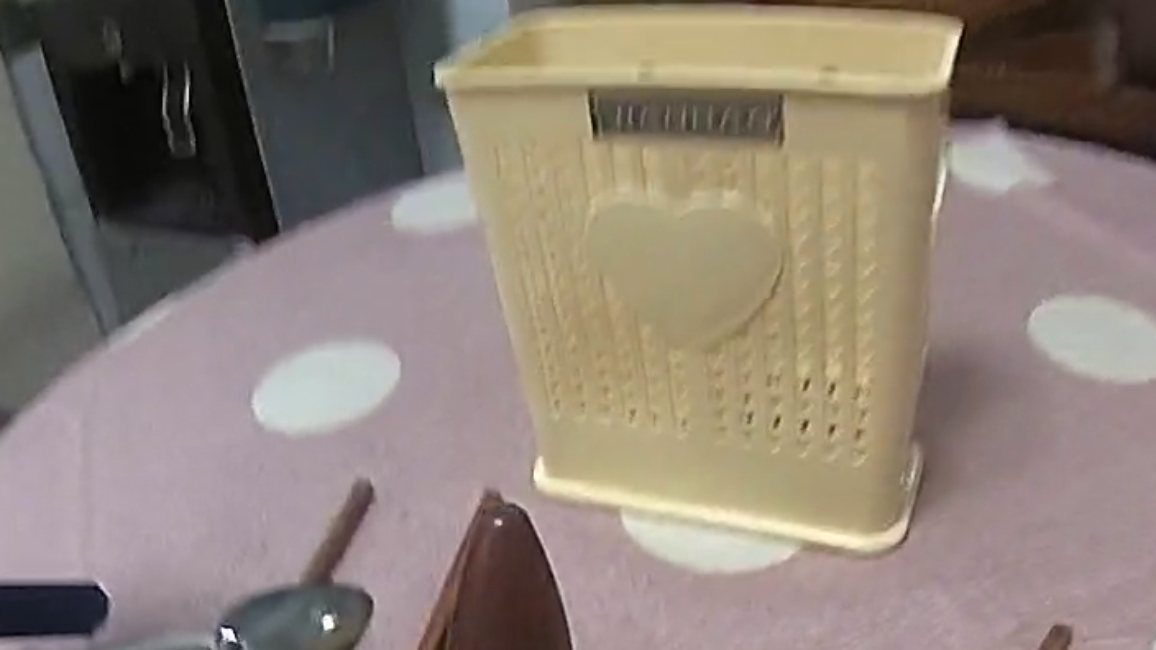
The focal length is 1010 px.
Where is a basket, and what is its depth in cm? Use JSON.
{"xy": [705, 194], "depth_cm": 25.9}
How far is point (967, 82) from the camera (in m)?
0.713
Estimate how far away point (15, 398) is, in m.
1.150
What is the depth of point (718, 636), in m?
0.294
